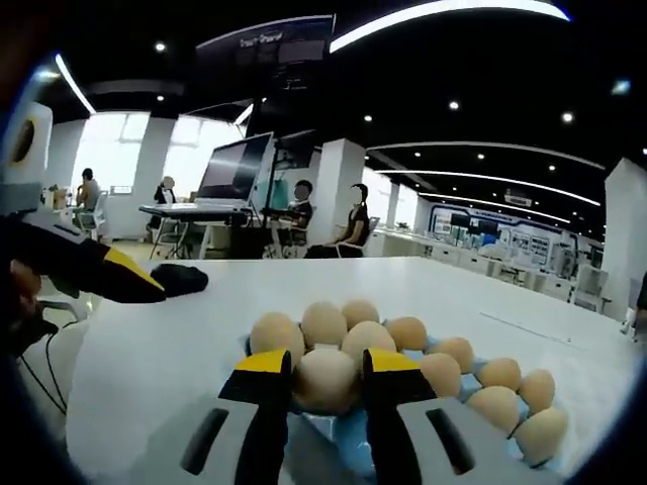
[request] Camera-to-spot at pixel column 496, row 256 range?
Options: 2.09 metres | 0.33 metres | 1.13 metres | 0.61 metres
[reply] 2.09 metres
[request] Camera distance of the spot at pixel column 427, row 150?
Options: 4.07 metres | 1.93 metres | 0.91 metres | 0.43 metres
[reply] 4.07 metres
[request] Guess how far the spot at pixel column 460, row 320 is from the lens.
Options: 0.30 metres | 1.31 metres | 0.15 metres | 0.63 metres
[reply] 0.30 metres
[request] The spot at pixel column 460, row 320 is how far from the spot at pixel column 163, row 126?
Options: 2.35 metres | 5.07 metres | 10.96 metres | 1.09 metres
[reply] 5.07 metres
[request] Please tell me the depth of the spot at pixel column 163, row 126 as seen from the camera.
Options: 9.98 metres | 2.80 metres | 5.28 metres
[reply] 2.80 metres
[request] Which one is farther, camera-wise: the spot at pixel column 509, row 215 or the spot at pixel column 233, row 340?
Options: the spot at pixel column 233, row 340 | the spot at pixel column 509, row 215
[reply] the spot at pixel column 509, row 215
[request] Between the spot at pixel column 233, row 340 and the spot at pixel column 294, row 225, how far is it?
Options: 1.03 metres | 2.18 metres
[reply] 2.18 metres
